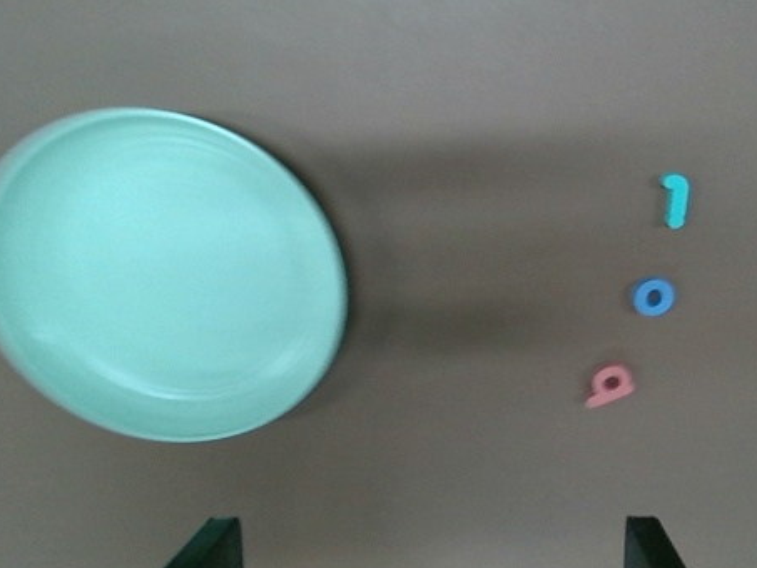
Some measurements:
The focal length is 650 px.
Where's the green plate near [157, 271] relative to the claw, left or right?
left
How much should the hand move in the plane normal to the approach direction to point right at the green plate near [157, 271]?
left by 17.9 centimeters, up by 5.2 centimeters
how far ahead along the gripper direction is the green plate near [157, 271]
22.4 centimeters
